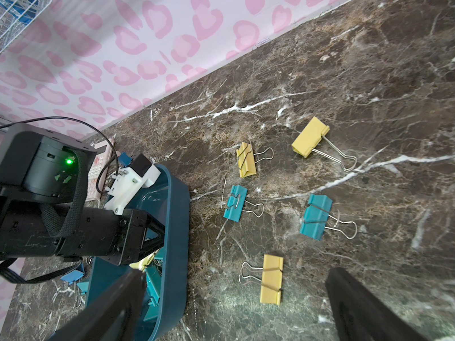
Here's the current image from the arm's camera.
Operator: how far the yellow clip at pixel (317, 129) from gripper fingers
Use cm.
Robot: 23.9 cm
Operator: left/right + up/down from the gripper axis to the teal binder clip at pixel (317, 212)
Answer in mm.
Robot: 103 mm to the right, then 59 mm down
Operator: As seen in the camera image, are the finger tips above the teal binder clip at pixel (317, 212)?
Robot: no
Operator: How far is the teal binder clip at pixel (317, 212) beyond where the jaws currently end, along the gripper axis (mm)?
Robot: 127 mm
